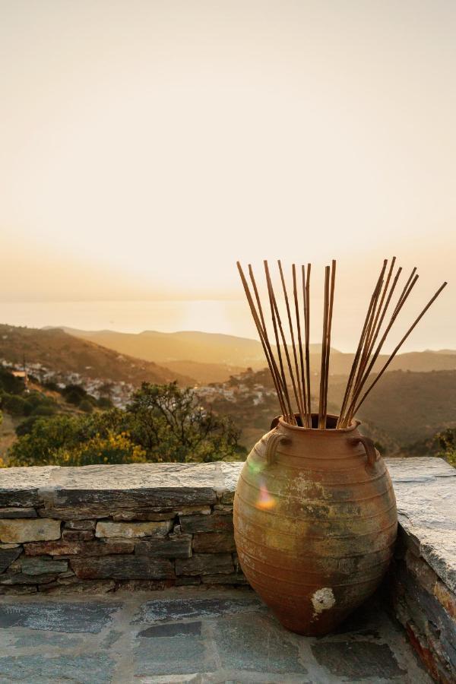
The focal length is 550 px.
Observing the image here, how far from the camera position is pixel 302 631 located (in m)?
2.07

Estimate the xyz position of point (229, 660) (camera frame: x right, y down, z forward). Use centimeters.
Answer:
(1, 114, 196)

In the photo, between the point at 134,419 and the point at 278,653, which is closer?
the point at 278,653

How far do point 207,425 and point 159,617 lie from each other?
10.3 feet

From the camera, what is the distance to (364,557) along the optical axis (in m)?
1.90

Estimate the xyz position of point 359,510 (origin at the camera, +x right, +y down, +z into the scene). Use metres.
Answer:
(0.46, 0.59, 1.91)

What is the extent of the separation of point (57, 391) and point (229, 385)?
4.67m

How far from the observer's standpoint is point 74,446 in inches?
190

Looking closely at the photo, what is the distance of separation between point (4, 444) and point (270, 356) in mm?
5959

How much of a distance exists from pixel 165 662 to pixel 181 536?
1.83 feet

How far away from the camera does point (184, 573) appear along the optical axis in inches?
97.4

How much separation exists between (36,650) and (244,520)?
35.8 inches

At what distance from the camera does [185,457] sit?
464cm

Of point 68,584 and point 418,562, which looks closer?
point 418,562

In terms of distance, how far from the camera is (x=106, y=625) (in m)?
2.21

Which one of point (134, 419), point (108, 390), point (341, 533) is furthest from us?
point (108, 390)

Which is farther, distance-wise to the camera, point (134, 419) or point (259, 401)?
point (259, 401)

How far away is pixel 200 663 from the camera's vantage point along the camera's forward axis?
1.95 m

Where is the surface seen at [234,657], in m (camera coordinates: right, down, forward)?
(0.02, 1.14, 1.97)

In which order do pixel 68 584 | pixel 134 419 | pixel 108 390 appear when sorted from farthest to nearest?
pixel 108 390 → pixel 134 419 → pixel 68 584

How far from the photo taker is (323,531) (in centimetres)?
187

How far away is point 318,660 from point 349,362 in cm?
113

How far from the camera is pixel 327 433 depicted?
1998 millimetres
